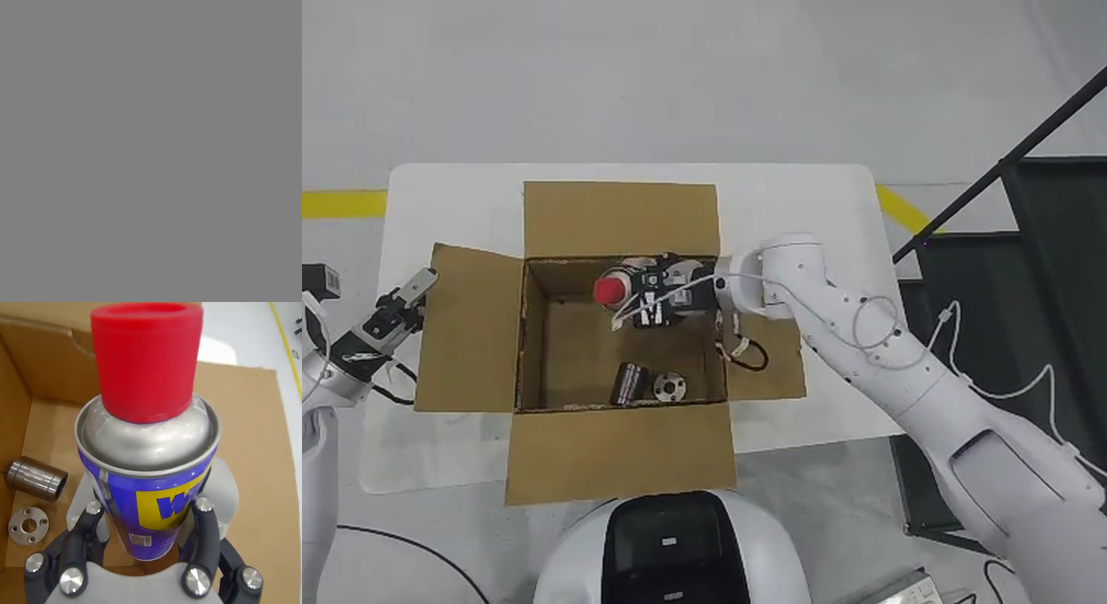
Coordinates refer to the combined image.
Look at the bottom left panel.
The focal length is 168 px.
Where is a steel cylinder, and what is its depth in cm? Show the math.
Location: (35, 478)
Edges: (29, 494), (42, 462)
Size in pixels = √((42 − 29)² + (494 − 462)²) = 35 px
Real size ≈ 4.7 cm
Depth = focal length × real size / size in pixels = 168 × 4.7 / 35 = 22.6 cm
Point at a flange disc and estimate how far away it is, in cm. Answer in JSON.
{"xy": [28, 525], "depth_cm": 25.8}
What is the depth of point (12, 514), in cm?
25.5
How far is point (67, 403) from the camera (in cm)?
31.3
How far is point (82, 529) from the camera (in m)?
0.084
